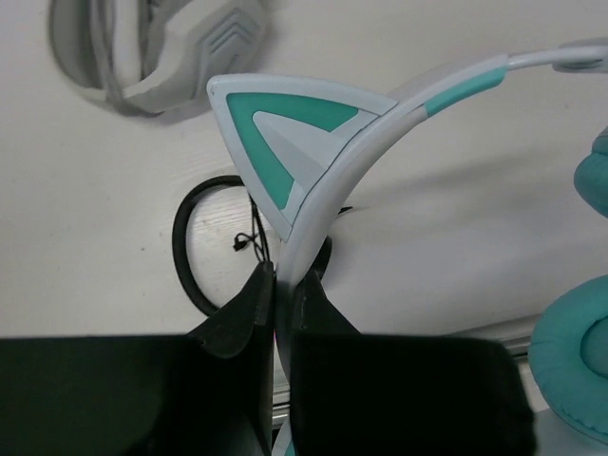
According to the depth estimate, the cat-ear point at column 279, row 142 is 0.112 m from the camera.
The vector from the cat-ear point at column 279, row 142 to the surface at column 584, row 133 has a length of 0.384 m.
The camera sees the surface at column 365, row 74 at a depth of 0.380 m.
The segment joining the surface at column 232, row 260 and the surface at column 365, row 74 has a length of 0.237 m.
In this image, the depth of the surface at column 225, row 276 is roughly 0.398 m.
